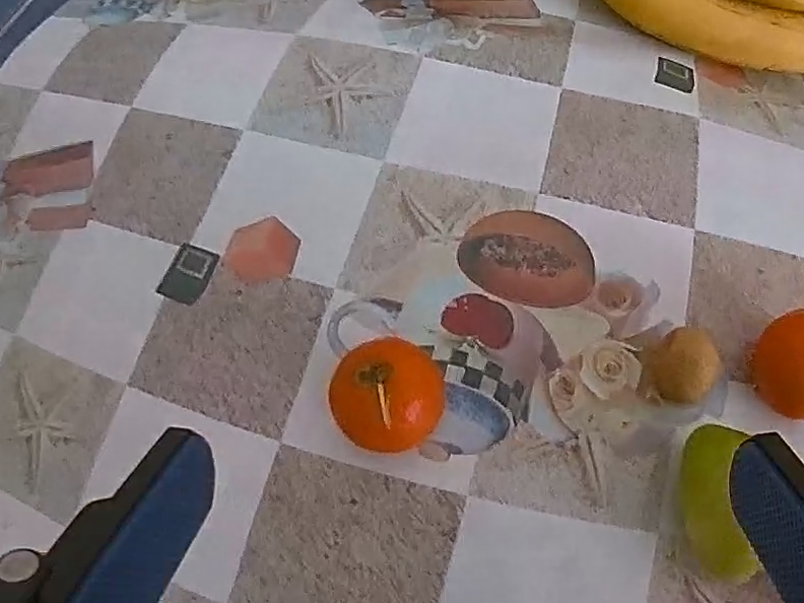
Query: is the orange thinner than 5 cm across
Reply YES or NO.
Result: YES.
Query: what depth is the green fruit at
Use centimetres.
Result: 16.7 cm.
Query: In this picture, how far from the camera is the orange? Use centimetres.
Result: 18.1 cm.
